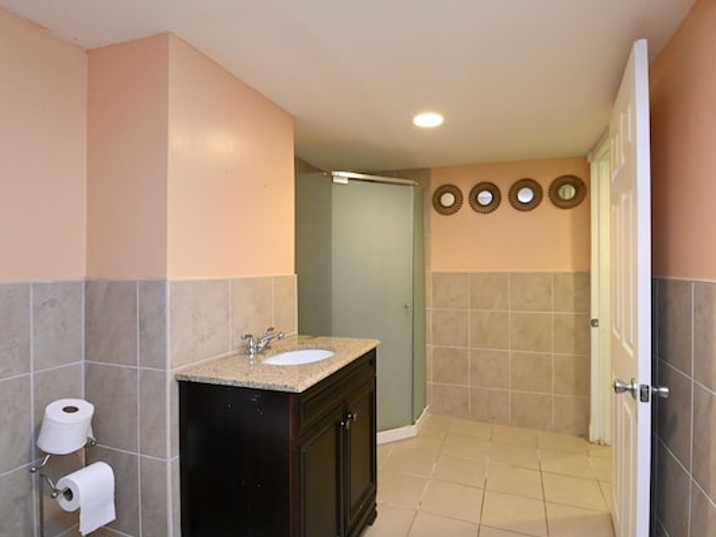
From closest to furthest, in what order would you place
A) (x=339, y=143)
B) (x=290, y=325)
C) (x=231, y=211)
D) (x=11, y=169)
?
1. (x=11, y=169)
2. (x=231, y=211)
3. (x=290, y=325)
4. (x=339, y=143)

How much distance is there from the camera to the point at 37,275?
1.38 metres

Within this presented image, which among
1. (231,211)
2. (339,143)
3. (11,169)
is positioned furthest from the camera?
(339,143)

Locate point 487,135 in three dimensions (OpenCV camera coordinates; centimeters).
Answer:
(83, -84, 234)

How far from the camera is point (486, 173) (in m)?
3.00

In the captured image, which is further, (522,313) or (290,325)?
(522,313)

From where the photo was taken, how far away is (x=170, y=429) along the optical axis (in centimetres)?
138

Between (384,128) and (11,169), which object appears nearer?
(11,169)

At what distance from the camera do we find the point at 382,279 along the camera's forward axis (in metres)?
2.77

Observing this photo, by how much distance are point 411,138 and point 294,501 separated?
2.07m

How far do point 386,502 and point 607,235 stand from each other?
2238mm

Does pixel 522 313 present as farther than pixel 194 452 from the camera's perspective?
Yes

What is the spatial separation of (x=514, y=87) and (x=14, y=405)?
2277 millimetres

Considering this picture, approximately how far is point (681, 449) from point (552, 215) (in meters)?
1.99

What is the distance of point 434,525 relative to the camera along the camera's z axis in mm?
1843

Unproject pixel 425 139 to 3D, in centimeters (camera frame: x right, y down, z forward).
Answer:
(45, -85, 246)

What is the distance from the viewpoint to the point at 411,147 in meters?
2.64

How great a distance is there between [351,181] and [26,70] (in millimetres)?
1703

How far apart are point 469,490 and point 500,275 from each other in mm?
1567

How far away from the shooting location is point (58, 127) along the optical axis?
1441mm

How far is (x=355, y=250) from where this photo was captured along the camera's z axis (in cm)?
271

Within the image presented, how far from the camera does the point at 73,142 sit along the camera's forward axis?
1486 millimetres

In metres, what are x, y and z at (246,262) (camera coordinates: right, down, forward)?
(-0.50, -0.03, 1.74)
